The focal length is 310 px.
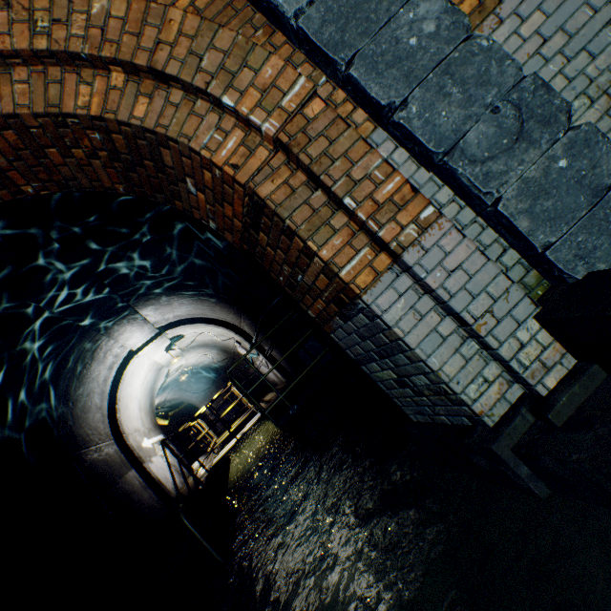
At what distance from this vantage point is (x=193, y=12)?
2.01 m

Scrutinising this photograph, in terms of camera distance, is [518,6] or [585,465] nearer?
[585,465]

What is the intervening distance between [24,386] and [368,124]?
626cm

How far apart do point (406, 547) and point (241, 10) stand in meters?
3.88

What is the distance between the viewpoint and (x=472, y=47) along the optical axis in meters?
1.71

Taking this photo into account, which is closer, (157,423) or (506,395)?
(506,395)

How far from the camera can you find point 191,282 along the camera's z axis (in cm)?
650

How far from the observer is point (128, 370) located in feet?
28.2

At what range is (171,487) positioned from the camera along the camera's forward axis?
894cm

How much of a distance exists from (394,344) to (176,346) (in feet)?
35.7

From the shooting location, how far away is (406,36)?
173 centimetres

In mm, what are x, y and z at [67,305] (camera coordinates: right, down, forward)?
(-3841, 8, 4926)

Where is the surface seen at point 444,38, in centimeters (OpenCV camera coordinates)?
(78, -150, 172)

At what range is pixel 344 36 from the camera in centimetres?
176

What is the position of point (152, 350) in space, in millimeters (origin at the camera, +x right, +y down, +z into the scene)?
(-4882, 1445, 9734)

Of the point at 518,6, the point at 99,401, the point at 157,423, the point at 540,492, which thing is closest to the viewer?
the point at 540,492

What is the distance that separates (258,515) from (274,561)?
6.23 ft

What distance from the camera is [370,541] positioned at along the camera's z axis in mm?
2750

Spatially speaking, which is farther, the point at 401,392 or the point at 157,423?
the point at 157,423

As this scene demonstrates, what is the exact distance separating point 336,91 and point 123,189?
1.89 m

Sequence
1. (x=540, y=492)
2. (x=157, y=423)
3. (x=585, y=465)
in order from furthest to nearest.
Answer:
(x=157, y=423)
(x=540, y=492)
(x=585, y=465)

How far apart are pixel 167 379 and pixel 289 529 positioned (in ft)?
40.1

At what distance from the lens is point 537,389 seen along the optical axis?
5.54ft
